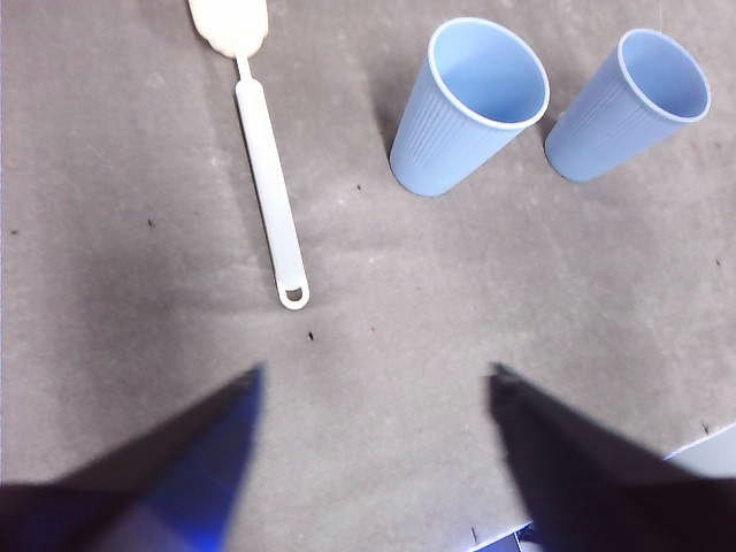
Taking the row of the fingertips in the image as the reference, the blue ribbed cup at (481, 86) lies above it.
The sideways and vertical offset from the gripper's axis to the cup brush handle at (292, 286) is 2 inches left and 2 inches down.
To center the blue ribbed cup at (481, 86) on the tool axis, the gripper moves 3 inches right and 3 inches up.
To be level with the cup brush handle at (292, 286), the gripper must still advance 8 inches.
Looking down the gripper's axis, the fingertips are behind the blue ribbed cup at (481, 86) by 11 inches.
